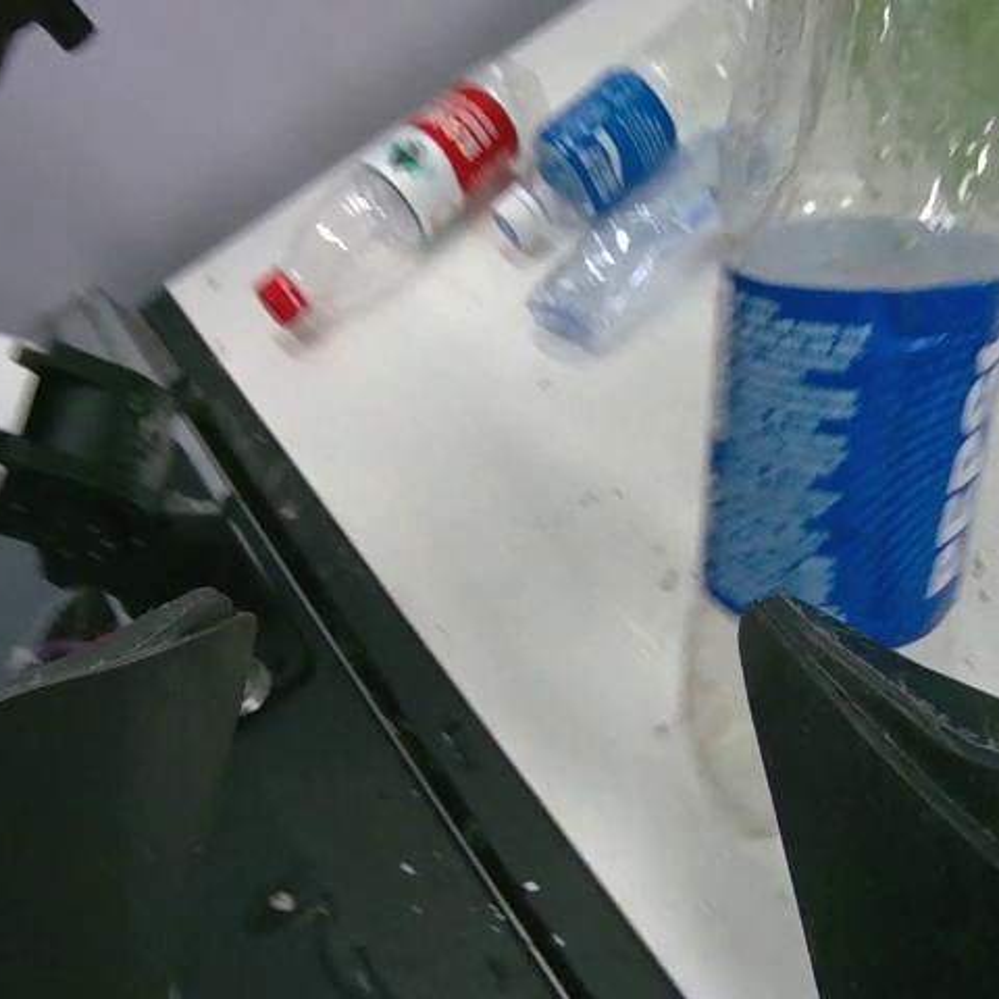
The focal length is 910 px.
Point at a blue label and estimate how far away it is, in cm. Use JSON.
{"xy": [610, 134], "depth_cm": 52.8}
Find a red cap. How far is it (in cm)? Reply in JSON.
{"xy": [279, 296], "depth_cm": 54.9}
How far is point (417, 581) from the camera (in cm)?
46.3
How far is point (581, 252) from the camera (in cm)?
53.5
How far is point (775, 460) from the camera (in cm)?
16.9
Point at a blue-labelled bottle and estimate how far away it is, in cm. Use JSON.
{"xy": [654, 103], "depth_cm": 53.3}
